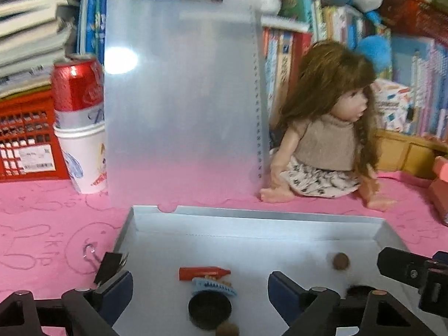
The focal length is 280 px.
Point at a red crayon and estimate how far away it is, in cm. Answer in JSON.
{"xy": [203, 272], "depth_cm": 24.3}
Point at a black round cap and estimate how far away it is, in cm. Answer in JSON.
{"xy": [209, 310], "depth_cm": 20.6}
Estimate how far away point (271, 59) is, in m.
0.379
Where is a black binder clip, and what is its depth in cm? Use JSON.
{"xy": [109, 264], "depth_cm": 21.0}
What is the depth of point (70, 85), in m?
0.266
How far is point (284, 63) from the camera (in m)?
0.382
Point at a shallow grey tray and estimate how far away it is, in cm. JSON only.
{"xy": [240, 227], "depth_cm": 29.0}
